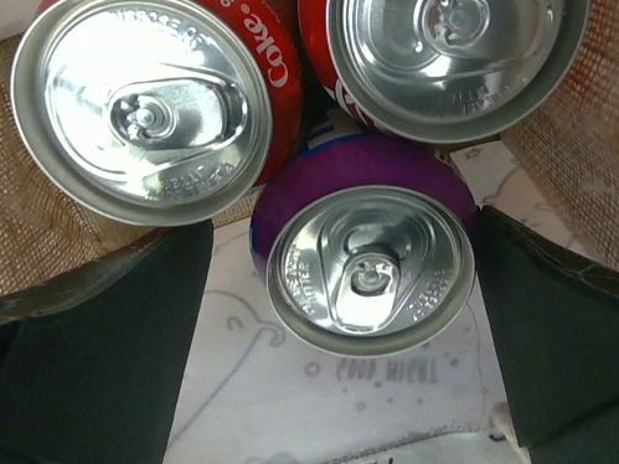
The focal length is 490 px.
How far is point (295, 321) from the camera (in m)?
0.12
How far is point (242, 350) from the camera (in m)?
0.16
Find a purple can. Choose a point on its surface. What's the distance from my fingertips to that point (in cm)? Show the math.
Where the fingertips would meet: at (340, 222), depth ≈ 14.9 cm
Purple can: at (361, 247), depth ≈ 11.6 cm
Ahead = object depth - fingertip depth = 11.6 - 14.9 = -3.3 cm
Right of the fingertips ≈ 0.6 cm
Down from the fingertips ≈ 0.2 cm
Distance = √(ahead² + right² + down²) = √((-3.3)² + 0.6² + 0.2²) = 3.4 cm
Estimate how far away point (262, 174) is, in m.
0.11
